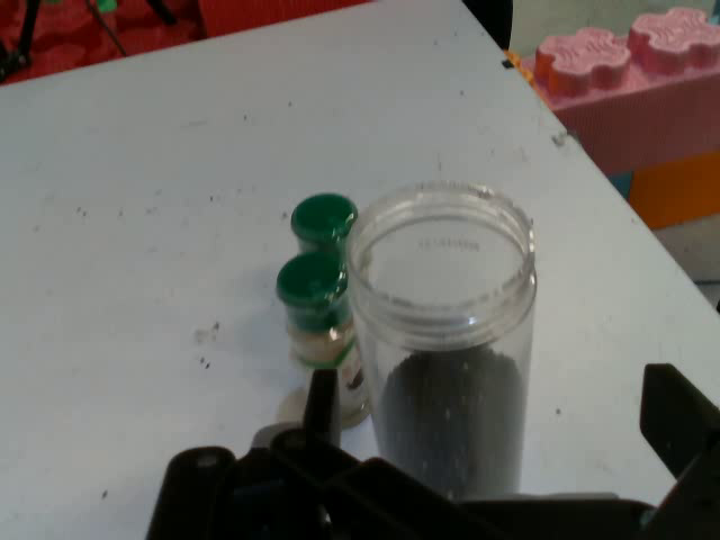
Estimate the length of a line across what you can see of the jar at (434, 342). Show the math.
Physical size ~ 5.8 cm
Endpoints: (359, 346), (531, 337)
Size in the image = sqrt((531 - 359)**2 + (346 - 337)**2) = 172 px
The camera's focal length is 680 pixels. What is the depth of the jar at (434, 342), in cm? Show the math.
Distance from the camera = focal length * physical size / size in the image = 680 * 5.8 / 172 = 22.9 cm
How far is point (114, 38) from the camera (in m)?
0.837
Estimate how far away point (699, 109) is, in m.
1.049
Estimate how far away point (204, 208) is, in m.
0.547
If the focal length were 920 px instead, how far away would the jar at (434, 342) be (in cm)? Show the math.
Distance from the camera = focal length * physical size / size in the image = 920 * 5.8 / 172 = 31.0 cm
